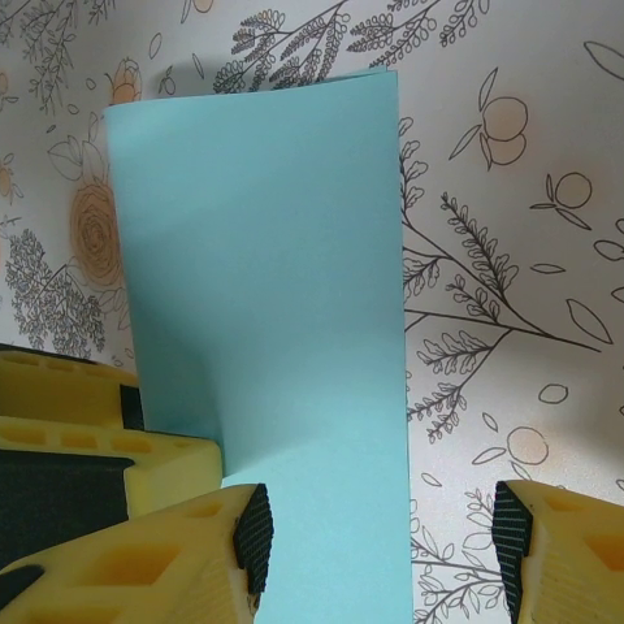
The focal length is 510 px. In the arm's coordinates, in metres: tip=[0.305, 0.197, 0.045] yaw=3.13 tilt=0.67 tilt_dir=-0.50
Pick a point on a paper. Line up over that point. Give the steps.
Paper: pixel (259, 198)
Where the gripper would land: (462, 443)
Error right in the picture: about -0.055 m
Error up in the picture: about 0.059 m
Picture right, in the arm's axes = (cos(yaw), sin(yaw)) = (cos(3.13), sin(3.13)) = (-1.000, 0.012)
Picture up, in the arm's axes = (-sin(yaw), cos(yaw)) = (-0.012, -1.000)
Move = error right * picture right + error up * picture up = -0.055 * (-1.000, 0.012) + 0.059 * (-0.012, -1.000) = (0.054, -0.060) m
Target = tip + move = (0.305, 0.197) + (0.054, -0.060) = (0.359, 0.137) m
Distance to move = sqrt(0.054^2 + (-0.060)^2) = 0.081 m
Lined up to begin with (within 0.02 m)? 0.081 >= 0.02, so no
